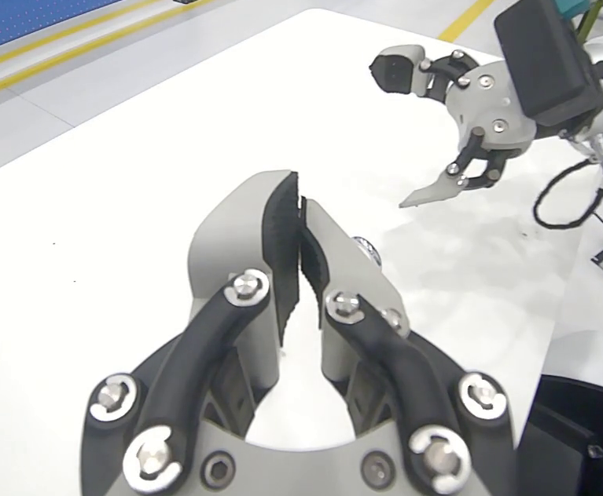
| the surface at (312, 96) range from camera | 53.7 centimetres. |
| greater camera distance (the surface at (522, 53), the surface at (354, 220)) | The surface at (354, 220). |
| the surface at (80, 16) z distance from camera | 209.2 centimetres. |
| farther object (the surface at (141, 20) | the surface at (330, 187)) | The surface at (141, 20). |
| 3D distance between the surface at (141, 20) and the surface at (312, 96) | 217.4 centimetres. |
